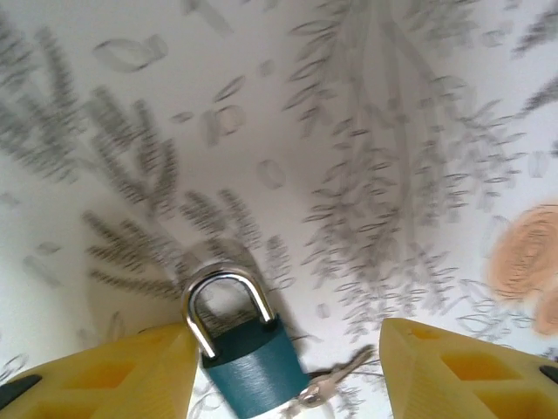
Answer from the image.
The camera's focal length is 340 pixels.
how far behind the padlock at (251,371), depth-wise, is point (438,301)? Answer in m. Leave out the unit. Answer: 0.027
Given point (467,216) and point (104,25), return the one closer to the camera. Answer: point (104,25)
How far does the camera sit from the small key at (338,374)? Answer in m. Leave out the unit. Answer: 0.118
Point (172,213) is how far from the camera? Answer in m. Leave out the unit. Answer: 0.080
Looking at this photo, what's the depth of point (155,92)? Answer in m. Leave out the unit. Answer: 0.070
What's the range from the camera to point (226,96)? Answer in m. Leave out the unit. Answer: 0.075
